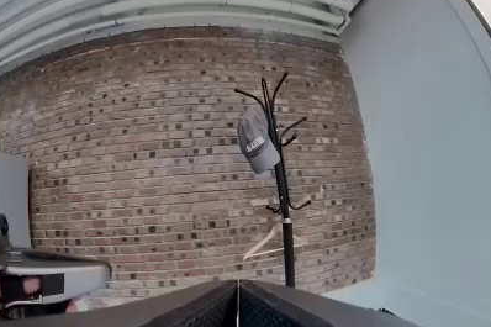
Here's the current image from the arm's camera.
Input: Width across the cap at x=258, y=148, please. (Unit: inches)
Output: 5.1 in
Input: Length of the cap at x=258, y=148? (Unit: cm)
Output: 26.0 cm
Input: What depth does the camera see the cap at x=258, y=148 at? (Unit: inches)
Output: 29.5 in
